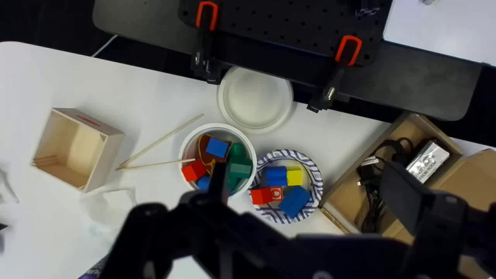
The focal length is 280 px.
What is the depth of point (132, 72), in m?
0.622
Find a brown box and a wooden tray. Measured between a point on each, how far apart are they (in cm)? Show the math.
Brown box: at (348, 190), depth ≈ 59.2 cm
Wooden tray: at (77, 151), depth ≈ 64.5 cm
Gap across the image ≈ 60.1 cm
Depth gap = 64.5 − 59.2 = 5.3 cm
Total distance = √(gap across the image² + depth gap²) = √(60.1² + 5.3²) = 60.3 cm
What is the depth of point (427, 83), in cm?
42.6
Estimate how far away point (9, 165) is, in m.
0.668
